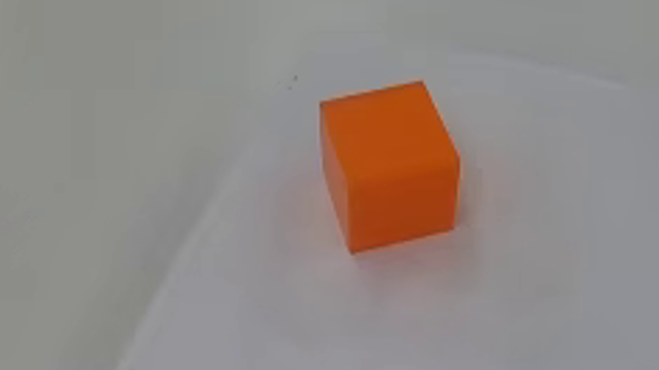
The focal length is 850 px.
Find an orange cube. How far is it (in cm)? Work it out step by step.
Position in the image: (391, 158)
Edge pixels: (374, 90), (409, 240)
Size in pixels = sqrt((409 - 374)^2 + (240 - 90)^2) = 154 px
Physical size ≈ 7.1 cm
Depth = focal length * physical size / size in pixels = 850 * 7.1 / 154 = 39.2 cm
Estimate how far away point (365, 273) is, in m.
0.38
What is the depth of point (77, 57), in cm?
64.5
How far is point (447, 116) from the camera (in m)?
0.45
